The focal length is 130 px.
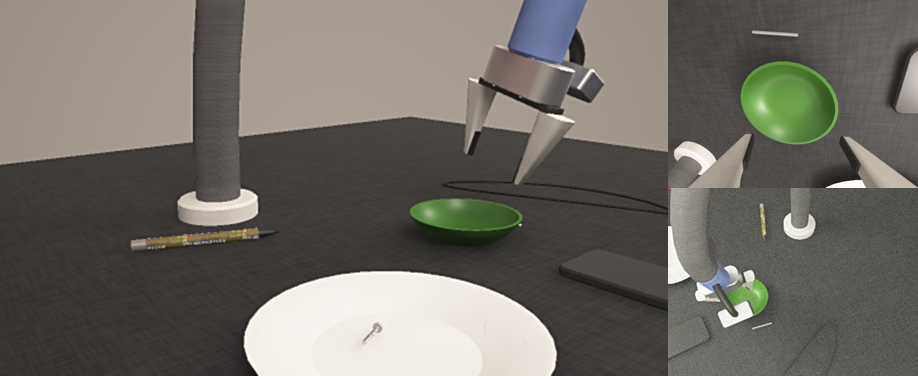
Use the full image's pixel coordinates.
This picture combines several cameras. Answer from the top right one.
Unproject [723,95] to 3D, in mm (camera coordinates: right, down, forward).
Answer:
(-102, 2, 189)

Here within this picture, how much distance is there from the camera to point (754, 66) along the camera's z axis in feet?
0.52

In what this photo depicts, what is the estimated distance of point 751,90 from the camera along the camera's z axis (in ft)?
0.51

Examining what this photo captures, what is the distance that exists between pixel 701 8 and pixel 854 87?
0.18 metres

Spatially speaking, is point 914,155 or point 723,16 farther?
point 914,155

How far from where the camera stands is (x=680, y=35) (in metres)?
0.15

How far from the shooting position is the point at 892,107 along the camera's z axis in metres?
0.15

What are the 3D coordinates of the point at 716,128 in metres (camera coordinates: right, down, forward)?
(-0.138, 0.062, 0.230)

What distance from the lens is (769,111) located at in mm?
180

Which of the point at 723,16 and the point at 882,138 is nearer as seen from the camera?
the point at 723,16

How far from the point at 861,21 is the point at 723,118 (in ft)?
0.73

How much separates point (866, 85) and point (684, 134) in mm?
333

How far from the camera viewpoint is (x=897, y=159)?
18.9 centimetres

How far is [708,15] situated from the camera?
13.9cm

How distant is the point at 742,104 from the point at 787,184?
21.7 cm

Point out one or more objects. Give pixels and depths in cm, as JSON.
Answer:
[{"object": "bowl", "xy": [789, 103], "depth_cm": 17.0}]

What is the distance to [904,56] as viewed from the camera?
0.416 feet
